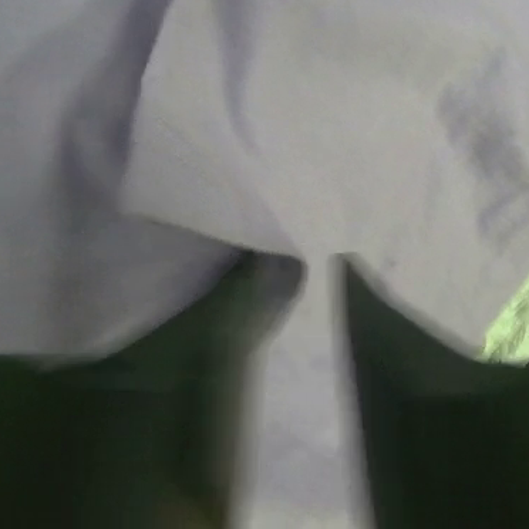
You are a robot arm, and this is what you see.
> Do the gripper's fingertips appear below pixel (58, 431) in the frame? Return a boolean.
false
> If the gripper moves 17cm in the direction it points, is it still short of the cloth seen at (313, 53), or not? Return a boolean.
false
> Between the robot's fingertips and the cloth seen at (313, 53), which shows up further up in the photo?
the cloth seen at (313, 53)
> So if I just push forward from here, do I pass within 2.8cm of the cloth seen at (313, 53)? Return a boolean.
true
